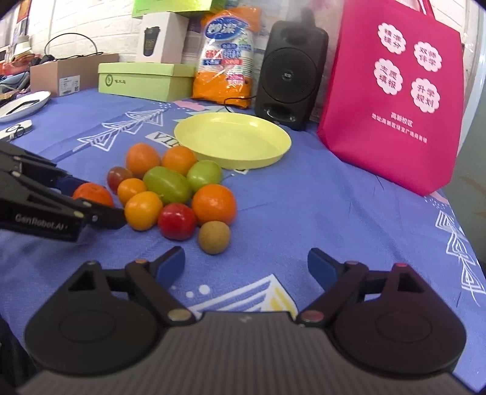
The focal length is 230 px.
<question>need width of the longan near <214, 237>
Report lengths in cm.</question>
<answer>2.5</answer>
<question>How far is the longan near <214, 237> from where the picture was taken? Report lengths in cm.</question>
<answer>16.7</answer>
